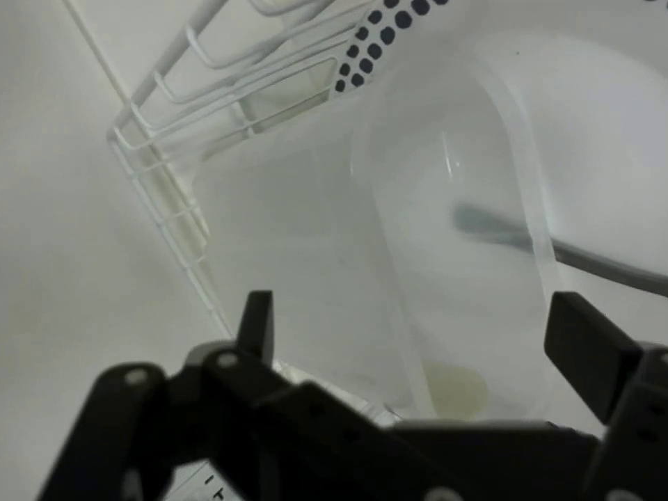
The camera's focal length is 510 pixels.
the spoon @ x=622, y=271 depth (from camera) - 221 mm
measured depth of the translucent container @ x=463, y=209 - 268 mm
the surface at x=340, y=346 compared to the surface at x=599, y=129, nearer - The surface at x=599, y=129
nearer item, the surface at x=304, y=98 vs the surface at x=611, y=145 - The surface at x=611, y=145
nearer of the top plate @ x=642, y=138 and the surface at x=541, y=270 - The top plate @ x=642, y=138
